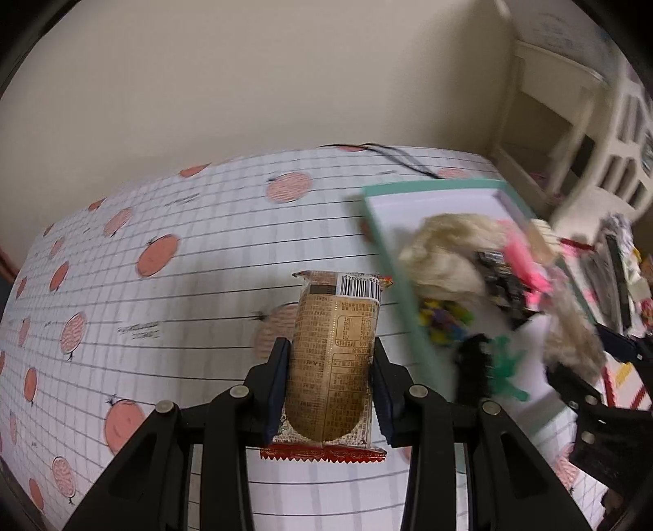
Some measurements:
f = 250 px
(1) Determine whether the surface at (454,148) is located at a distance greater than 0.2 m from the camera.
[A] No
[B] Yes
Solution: [B]
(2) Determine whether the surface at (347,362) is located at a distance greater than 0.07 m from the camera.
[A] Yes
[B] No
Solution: [A]
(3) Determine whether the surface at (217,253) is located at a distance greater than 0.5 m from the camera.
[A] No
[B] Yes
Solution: [A]
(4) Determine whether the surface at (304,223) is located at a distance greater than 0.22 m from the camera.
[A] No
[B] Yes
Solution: [B]
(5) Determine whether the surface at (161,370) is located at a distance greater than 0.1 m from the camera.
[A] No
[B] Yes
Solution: [B]
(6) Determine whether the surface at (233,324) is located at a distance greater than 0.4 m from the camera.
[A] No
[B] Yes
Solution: [A]
